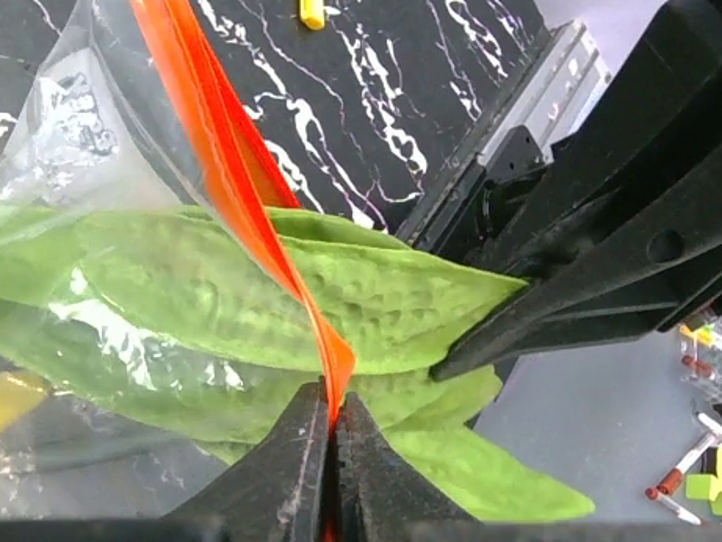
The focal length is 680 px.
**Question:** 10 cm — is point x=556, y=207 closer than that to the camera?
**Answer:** no

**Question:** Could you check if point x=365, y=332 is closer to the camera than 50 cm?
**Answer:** yes

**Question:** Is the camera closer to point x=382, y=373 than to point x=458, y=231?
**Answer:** yes

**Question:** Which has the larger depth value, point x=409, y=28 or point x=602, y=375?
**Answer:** point x=602, y=375

